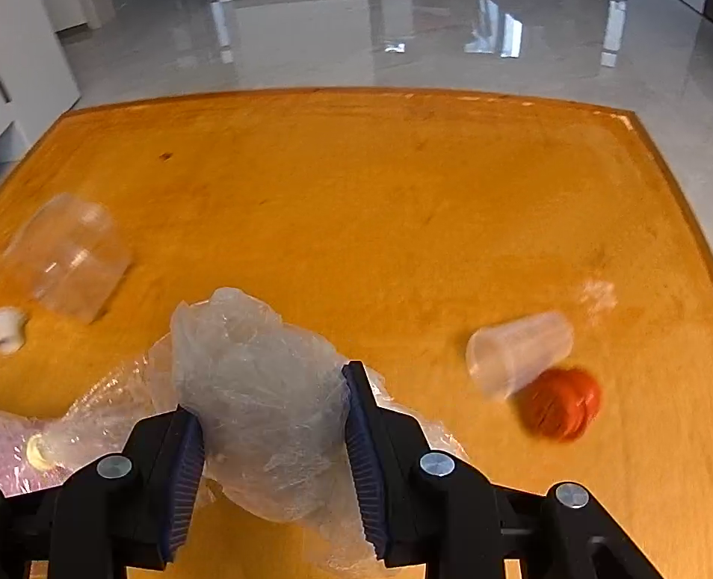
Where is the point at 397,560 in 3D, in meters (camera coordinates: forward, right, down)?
(0.067, 0.009, 0.046)

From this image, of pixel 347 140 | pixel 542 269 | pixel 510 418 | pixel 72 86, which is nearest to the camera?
pixel 510 418

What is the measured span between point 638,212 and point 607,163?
0.224ft

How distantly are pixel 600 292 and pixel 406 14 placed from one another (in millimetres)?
2088

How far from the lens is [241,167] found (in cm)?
40.4

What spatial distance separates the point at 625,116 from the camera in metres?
0.46

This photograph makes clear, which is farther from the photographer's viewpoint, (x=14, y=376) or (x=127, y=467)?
(x=14, y=376)

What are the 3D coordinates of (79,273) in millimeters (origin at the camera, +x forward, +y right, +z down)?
(277, -192, -10)

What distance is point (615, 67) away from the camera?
164.2 centimetres

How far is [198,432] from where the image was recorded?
98 millimetres

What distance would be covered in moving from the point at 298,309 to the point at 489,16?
2.26m

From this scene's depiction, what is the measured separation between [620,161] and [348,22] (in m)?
1.84

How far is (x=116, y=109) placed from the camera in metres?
0.50

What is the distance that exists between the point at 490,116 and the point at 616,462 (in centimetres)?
35.7

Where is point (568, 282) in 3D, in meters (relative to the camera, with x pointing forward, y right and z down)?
(0.317, 0.160, -0.003)

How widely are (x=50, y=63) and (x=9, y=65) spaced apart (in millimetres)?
229

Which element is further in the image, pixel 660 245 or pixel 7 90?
pixel 7 90

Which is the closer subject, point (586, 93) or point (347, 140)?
point (347, 140)

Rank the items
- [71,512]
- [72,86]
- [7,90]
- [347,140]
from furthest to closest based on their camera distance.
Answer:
[72,86], [7,90], [347,140], [71,512]

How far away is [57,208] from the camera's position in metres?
0.27

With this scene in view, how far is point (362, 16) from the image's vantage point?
1893 mm

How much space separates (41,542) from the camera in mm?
55

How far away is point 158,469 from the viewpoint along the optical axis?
0.07 metres
